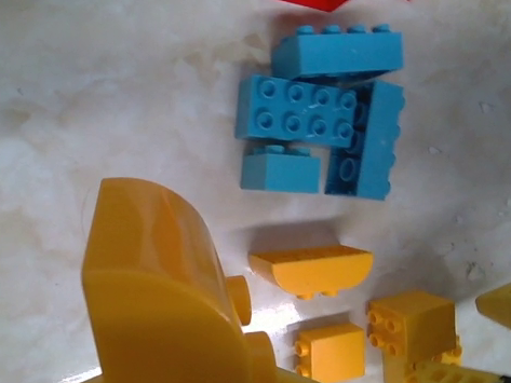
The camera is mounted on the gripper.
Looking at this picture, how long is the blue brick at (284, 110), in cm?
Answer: 6.5 cm
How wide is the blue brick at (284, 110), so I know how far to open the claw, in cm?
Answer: 3.0 cm
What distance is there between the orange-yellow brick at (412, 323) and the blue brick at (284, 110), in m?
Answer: 0.148 m
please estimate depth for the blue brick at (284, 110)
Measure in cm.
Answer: 22.6 cm
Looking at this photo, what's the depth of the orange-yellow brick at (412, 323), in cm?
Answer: 25.3 cm
